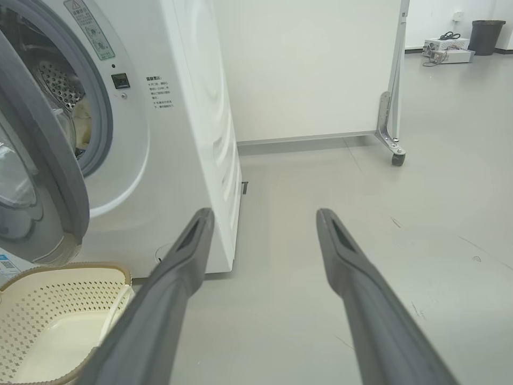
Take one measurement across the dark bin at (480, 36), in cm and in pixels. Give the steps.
Real size ≈ 23.6 cm
Edge pixels: (471, 35), (497, 39)
Apparent size = √((497 - 471)² + (39 - 35)²) = 26 px
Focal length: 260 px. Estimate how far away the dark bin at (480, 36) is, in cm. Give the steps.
Distance = focal length · real size / apparent size = 260 · 23.6 / 26 = 236.0 cm
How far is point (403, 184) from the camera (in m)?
0.870
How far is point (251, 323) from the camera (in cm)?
54.9
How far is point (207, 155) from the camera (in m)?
0.478
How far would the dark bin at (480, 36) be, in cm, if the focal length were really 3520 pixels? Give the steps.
Distance = focal length · real size / apparent size = 3520 · 23.6 / 26 = 3195.1 cm
